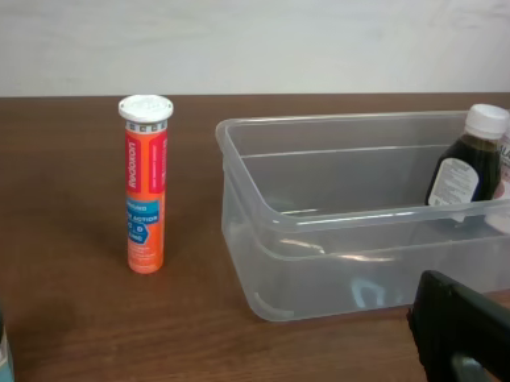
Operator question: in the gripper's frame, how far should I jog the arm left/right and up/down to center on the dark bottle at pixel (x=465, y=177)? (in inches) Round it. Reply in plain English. The in-plane displacement from the gripper axis to the dark bottle at pixel (x=465, y=177) amounts to 9 inches to the right and 4 inches down.
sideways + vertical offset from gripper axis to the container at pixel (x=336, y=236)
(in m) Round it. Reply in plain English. Aligning the claw with the container at pixel (x=336, y=236) in the gripper frame takes 0.08 metres to the right and 0.09 metres down.
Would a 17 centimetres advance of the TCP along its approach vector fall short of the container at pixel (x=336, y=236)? no
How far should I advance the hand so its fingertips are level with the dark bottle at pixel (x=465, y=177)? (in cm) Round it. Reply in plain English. Counting only the direction the gripper points, the dark bottle at pixel (x=465, y=177) is ahead of the jaw tips by 25 centimetres.
